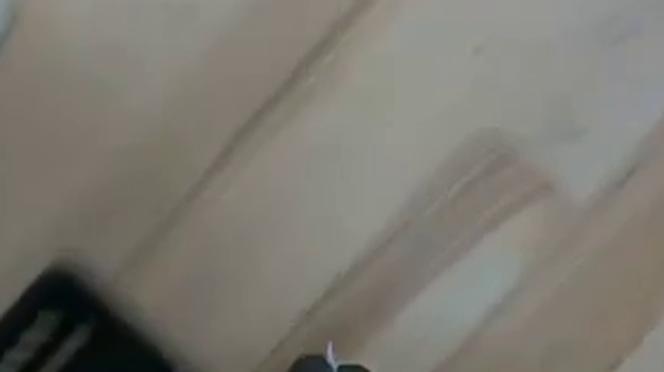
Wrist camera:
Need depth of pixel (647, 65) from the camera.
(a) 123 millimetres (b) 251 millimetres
b
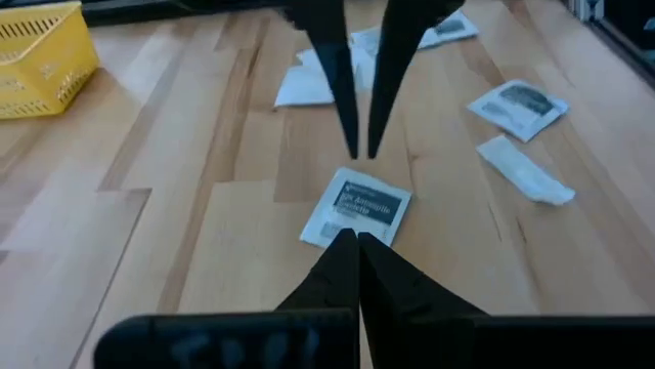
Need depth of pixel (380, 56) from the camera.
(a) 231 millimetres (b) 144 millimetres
b
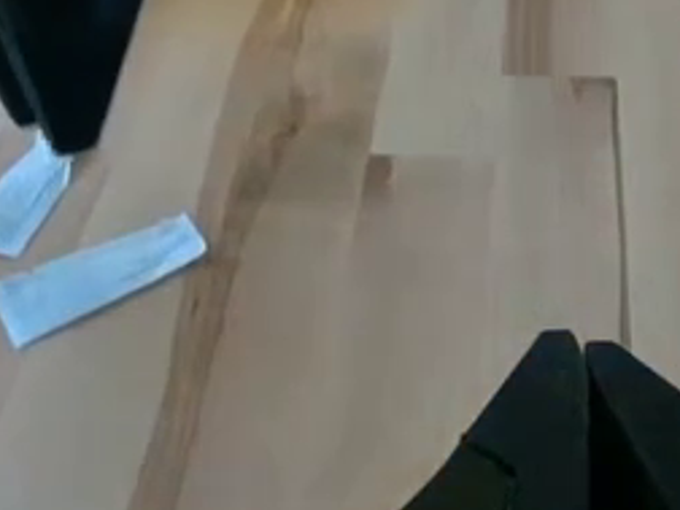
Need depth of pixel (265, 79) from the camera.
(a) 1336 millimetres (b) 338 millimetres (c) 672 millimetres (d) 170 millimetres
b
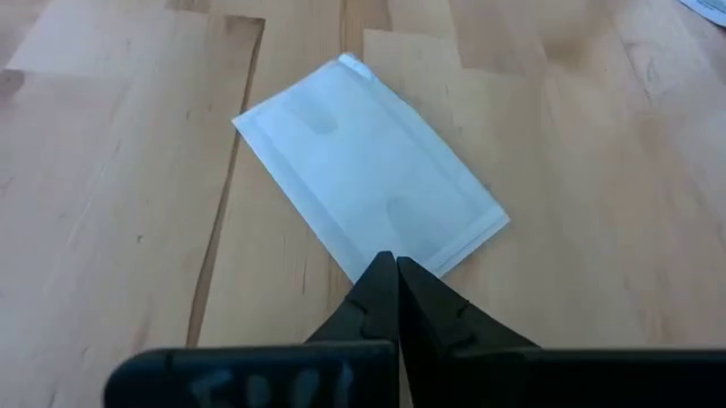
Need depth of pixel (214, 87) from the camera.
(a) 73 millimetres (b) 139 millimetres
b
